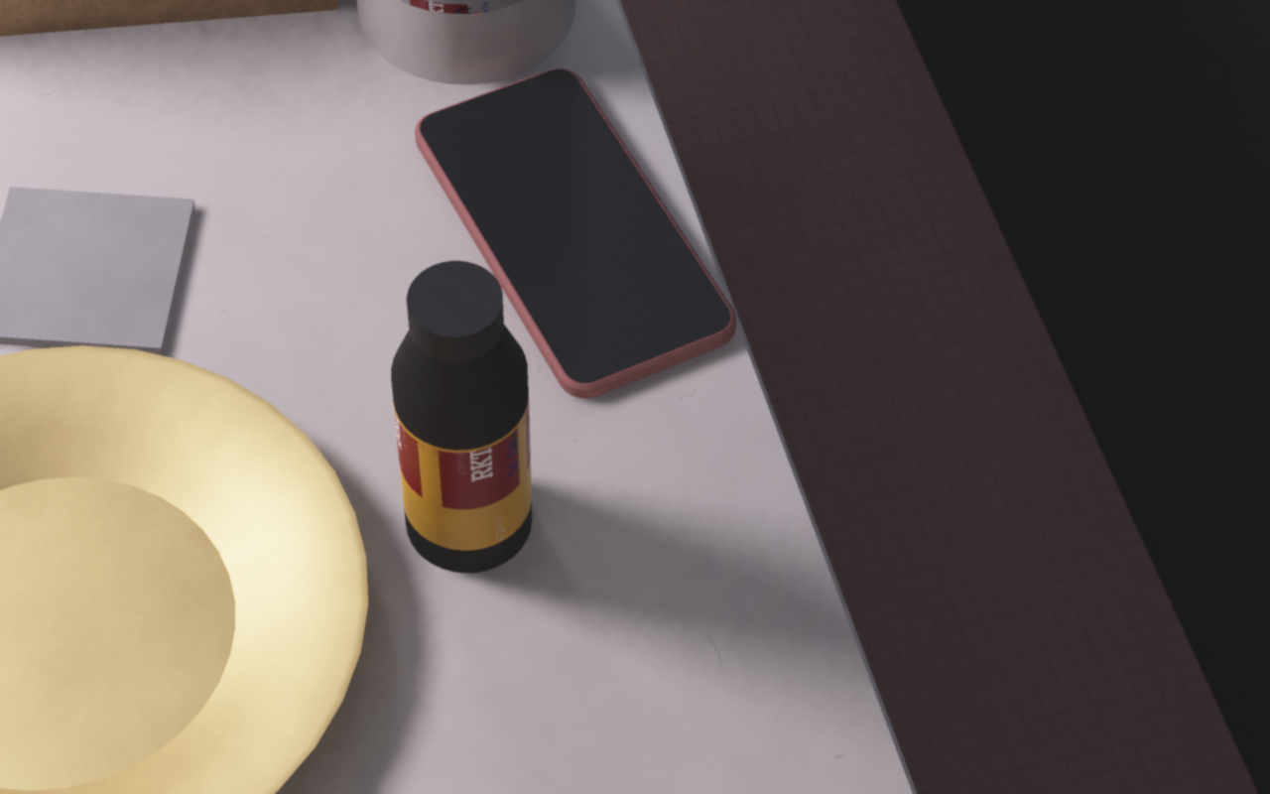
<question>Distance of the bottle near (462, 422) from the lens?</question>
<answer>83.8 cm</answer>
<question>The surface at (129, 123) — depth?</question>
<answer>102.6 cm</answer>
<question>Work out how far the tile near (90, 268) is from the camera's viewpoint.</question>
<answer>97.9 cm</answer>
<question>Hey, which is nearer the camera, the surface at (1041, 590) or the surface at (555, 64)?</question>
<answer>The surface at (555, 64)</answer>
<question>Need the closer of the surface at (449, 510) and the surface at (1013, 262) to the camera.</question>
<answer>The surface at (449, 510)</answer>
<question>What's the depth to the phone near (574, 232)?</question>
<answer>98.8 cm</answer>
